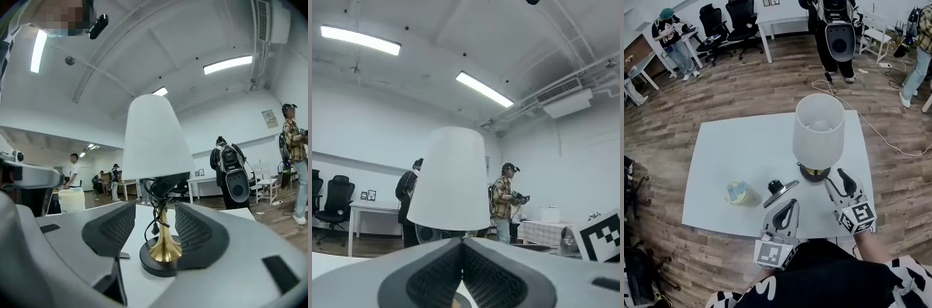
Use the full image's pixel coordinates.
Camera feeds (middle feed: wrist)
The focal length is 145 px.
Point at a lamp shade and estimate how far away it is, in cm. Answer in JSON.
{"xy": [455, 180], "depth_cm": 22.6}
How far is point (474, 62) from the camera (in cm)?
229.2
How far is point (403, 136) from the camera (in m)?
2.953
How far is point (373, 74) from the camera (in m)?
2.447
